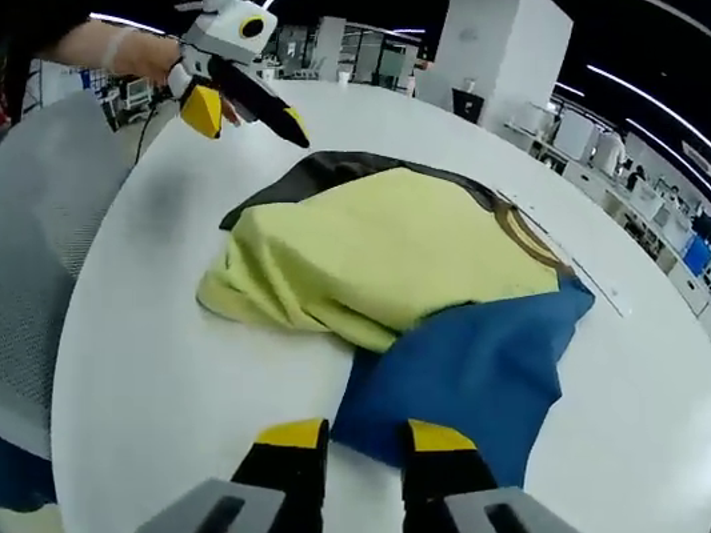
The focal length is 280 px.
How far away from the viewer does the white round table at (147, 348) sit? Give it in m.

0.134

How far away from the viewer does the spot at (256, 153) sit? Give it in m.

0.376

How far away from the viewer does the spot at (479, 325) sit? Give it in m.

0.151

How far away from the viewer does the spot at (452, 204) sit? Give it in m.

0.306

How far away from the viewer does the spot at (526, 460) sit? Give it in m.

0.114

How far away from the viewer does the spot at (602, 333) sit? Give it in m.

0.209

